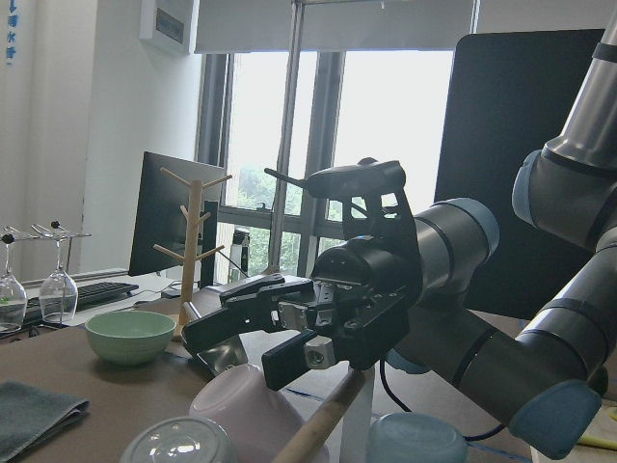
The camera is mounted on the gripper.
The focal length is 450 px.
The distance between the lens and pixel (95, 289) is 1.360 meters.
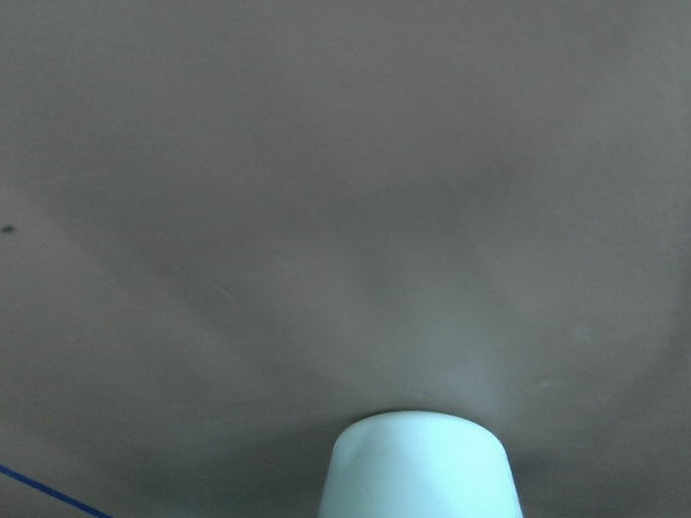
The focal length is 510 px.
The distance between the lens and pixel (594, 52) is 0.074 meters.
